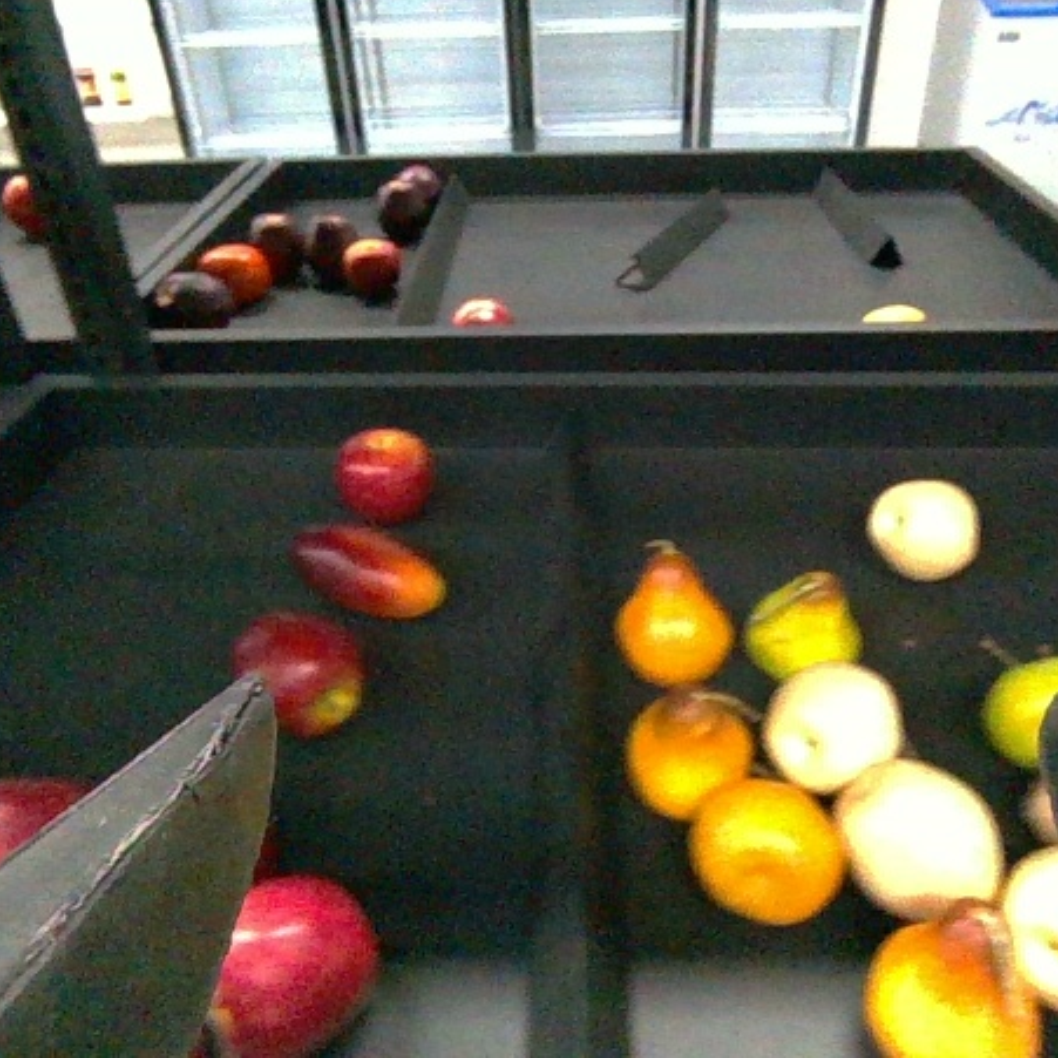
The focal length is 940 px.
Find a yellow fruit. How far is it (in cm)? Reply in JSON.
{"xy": [763, 845], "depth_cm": 48.3}
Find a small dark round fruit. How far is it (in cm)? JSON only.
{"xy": [275, 235], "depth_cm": 130.2}
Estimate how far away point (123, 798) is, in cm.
7.7
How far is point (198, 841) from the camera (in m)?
0.082
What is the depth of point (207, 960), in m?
0.085
